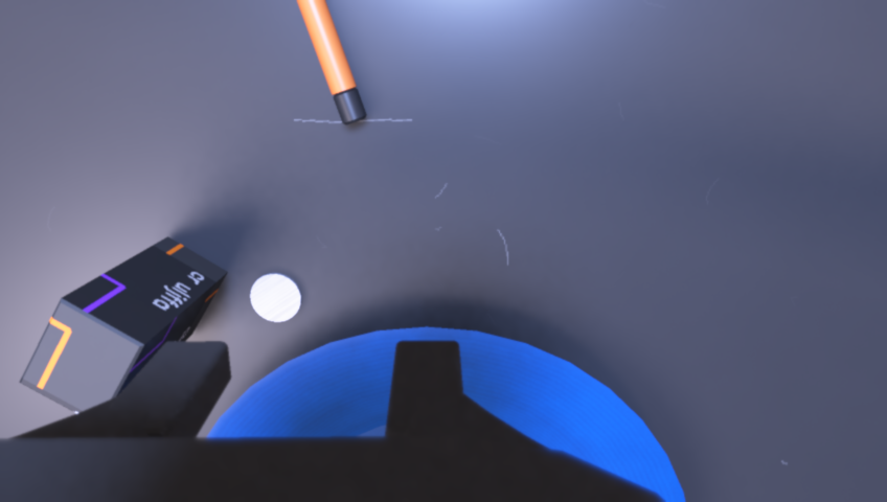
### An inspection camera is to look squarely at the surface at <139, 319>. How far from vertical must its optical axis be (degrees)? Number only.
90

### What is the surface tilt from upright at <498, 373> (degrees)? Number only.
75

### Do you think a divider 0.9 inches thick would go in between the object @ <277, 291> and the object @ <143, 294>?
no

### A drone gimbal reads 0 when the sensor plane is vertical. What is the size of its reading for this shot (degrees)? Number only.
74

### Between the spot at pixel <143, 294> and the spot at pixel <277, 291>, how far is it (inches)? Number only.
2.2

